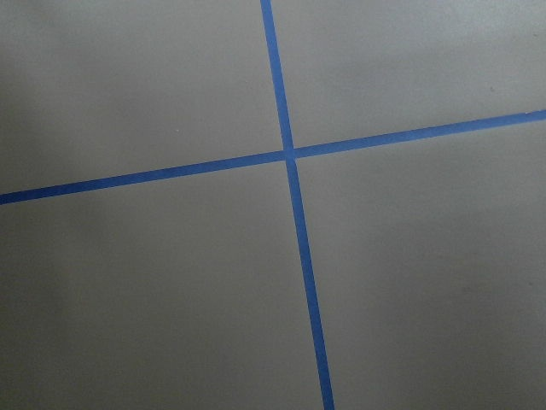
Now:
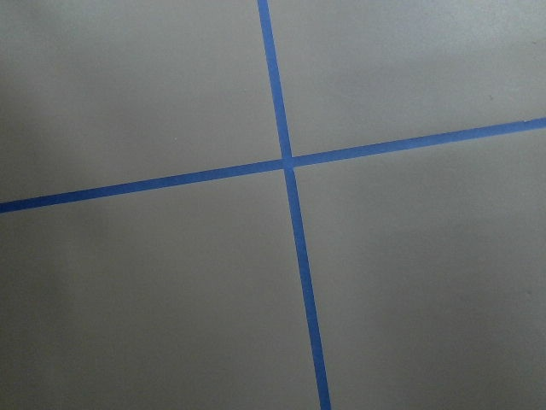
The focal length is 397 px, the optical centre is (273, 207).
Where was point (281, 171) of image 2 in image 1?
[283, 162]
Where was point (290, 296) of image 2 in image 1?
[292, 288]
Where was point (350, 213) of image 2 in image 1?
[352, 205]
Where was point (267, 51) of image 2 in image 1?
[269, 43]
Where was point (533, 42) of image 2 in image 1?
[534, 34]
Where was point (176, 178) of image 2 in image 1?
[177, 170]
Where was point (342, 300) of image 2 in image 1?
[344, 292]
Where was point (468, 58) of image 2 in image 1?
[469, 50]
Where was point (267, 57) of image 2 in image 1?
[269, 49]
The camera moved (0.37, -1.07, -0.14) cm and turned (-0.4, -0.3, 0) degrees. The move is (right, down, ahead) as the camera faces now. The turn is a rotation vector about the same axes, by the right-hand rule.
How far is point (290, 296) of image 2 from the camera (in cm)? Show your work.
Same point in image 1: (292, 288)
Lens distortion: small
Without the rotation = (292, 288) rotated by (0.4, 0.3, 0) degrees = (294, 285)
Parallax in y = 285 - 296 = -11 px
Pixels from centre = 285 - 207 = 78 px
Depth = (focal length * move down - pixels from centre * move ahead) / parallax = (397 * (-1.07) - 78 * (-0.14)) / (-11) = (-424.79 - (-10.92)) / (-11) = -413.87 / (-11) = 37.6 cm
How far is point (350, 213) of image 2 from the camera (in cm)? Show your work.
Same point in image 1: (352, 205)
Lens distortion: small
Without the rotation = (352, 205) rotated by (0.4, 0.3, 0) degrees = (354, 202)
Parallax in y = 202 - 213 = -11 px
Pixels from centre = 202 - 207 = -5 px
Depth = (focal length * move down - pixels from centre * move ahead) / parallax = (397 * (-1.07) - (-5) * (-0.14)) / (-11) = (-424.79 - 0.7) / (-11) = -425.49 / (-11) = 38.7 cm
